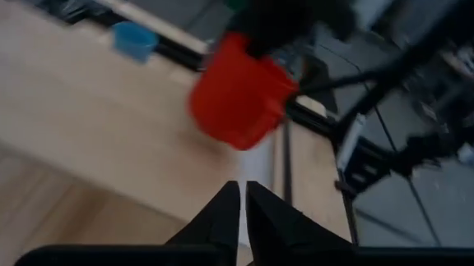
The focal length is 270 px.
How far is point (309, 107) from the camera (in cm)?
86.7
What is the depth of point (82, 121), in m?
0.263
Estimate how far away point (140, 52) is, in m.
0.489
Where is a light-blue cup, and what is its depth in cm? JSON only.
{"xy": [134, 38], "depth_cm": 51.7}
